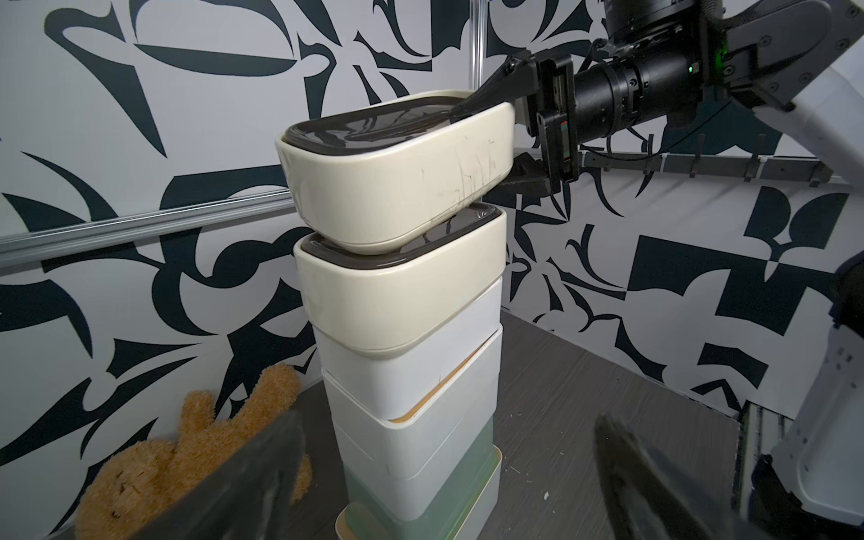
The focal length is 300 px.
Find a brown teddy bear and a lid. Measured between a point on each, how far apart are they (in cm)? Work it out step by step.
Brown teddy bear: at (148, 477), depth ≈ 42.6 cm
Lid: at (367, 130), depth ≈ 21.1 cm
Offset across the image ≈ 51.9 cm
Depth offset = 42.6 - 21.1 = 21.5 cm
Straight-line distance = √(offset across the image² + depth offset²) = √(51.9² + 21.5²) = 56.2 cm
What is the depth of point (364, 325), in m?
0.20
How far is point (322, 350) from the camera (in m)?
0.29
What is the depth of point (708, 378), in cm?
67.8
